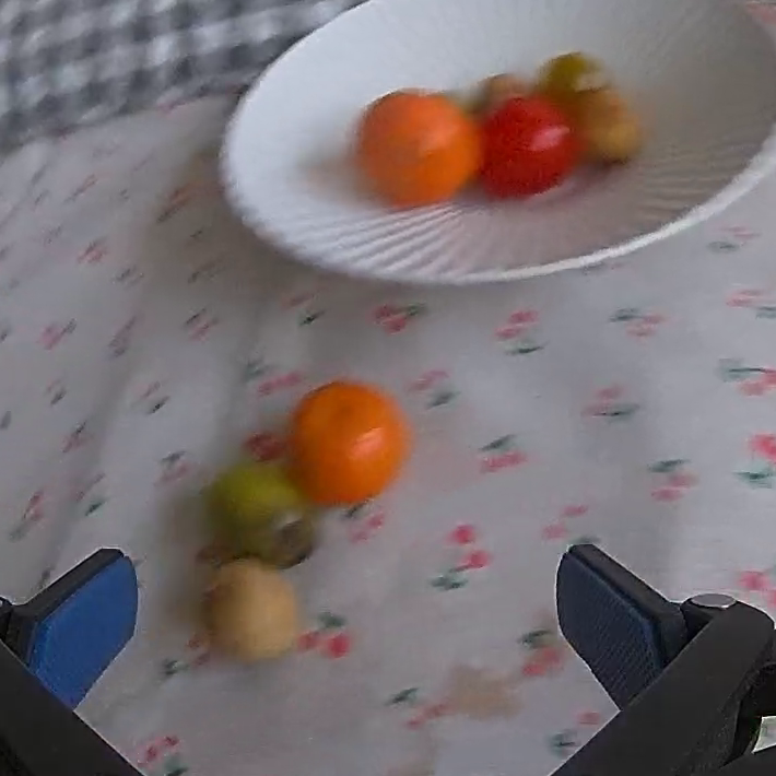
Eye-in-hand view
Prompt: Does dragging the green fruit at (259, 514) leftward take it away from the middle of the image?
Response: Yes.

Prompt: Compared with the right side of the image, does the left side show more or less of the green fruit at (259, 514)?
Response: More.

